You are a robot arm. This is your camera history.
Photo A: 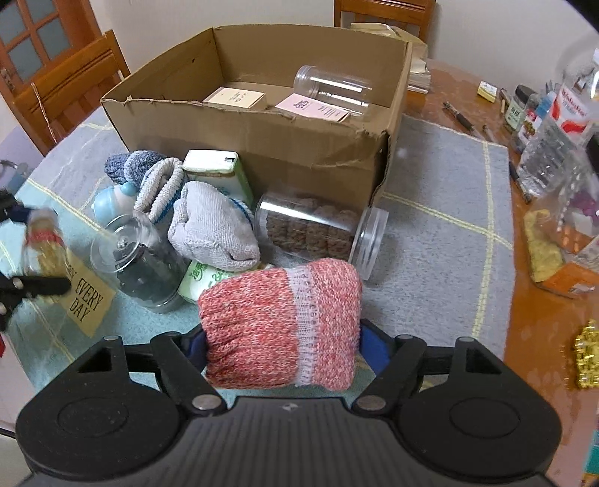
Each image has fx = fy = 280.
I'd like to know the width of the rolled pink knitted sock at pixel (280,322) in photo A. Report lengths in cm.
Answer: Roughly 7.1 cm.
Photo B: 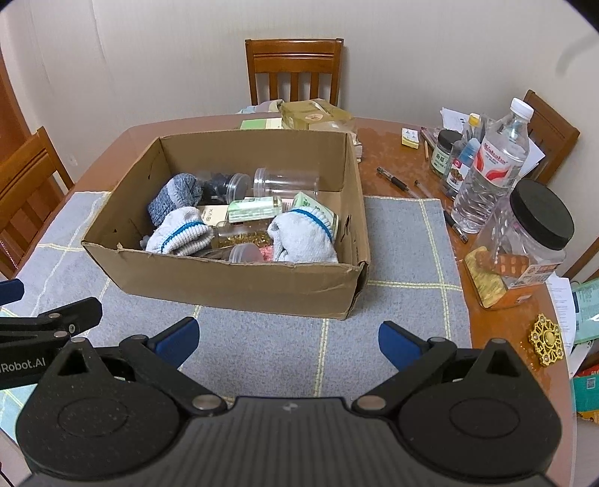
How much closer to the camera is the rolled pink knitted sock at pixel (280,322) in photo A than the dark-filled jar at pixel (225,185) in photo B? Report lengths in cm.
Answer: 26.0 cm.
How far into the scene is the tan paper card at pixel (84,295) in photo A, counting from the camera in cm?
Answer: Roughly 22.2 cm.
